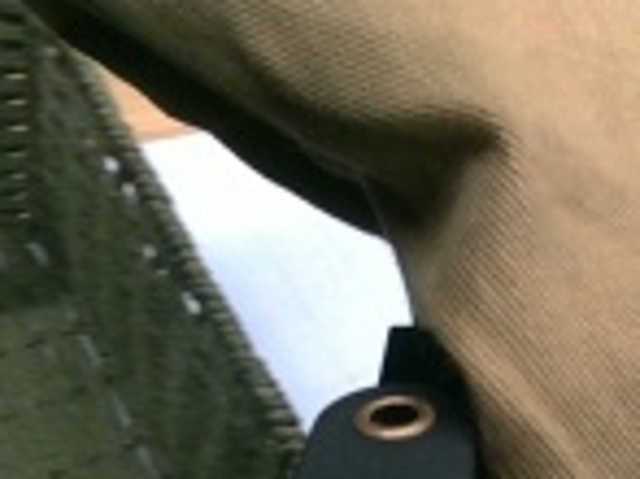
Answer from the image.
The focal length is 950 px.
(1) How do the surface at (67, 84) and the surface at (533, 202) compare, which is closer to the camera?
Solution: It looks like the surface at (533, 202) is nearer.
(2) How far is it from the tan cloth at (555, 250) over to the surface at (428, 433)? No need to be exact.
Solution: Best guess: 2 cm.
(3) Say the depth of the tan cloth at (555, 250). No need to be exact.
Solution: The camera is 8 cm from the tan cloth at (555, 250).
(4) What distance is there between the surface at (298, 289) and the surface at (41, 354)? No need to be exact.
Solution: It's about 11 cm.
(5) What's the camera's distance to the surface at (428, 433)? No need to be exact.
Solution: It's about 8 cm away.
